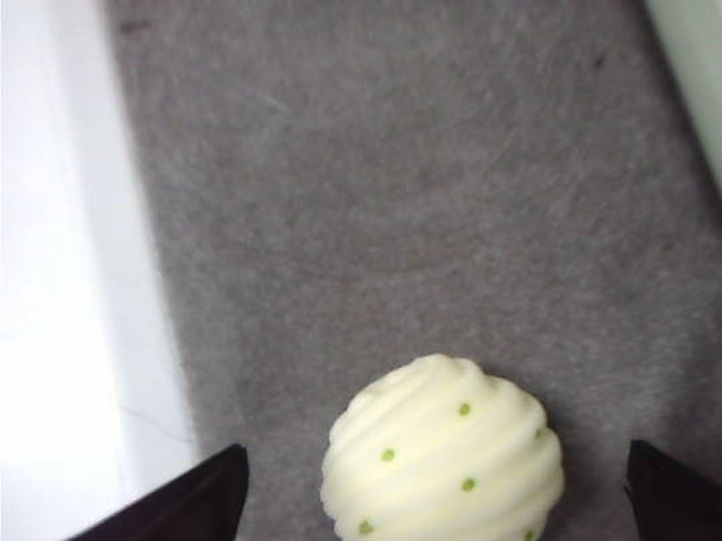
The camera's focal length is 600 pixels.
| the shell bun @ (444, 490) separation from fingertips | 0.010 m |
